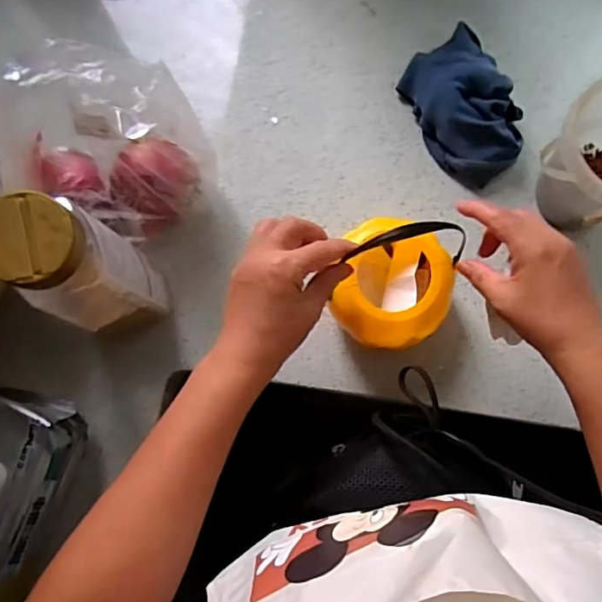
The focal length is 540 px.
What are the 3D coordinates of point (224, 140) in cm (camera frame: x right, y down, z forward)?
(-7.5, -16.6, 60.9)

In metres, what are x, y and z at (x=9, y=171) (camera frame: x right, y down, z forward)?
(-0.240, -0.105, 0.513)

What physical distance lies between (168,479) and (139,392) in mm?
230

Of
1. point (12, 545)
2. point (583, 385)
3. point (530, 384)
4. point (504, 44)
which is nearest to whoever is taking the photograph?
point (583, 385)

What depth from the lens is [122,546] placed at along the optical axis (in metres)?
0.336

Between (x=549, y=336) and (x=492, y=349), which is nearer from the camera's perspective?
(x=549, y=336)

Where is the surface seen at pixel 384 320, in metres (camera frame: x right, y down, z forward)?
(0.078, 0.019, 0.489)

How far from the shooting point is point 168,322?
1.894ft

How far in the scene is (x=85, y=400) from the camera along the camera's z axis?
567 millimetres

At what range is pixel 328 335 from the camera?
1.865 feet

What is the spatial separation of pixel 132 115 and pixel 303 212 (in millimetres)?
195

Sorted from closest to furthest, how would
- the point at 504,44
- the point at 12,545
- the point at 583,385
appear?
the point at 583,385
the point at 12,545
the point at 504,44

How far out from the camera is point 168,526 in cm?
35.4

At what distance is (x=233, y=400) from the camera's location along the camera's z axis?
38.7 centimetres

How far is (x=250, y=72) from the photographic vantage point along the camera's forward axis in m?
0.636

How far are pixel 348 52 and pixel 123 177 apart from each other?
295 mm

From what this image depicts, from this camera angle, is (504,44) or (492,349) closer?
(492,349)

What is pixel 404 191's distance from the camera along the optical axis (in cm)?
59.9

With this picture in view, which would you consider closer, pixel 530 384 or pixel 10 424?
pixel 10 424

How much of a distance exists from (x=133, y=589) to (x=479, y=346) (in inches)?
15.60

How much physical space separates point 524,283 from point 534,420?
237 mm

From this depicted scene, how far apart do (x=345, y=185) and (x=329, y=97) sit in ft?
0.333

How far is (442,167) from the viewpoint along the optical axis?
1.951 ft
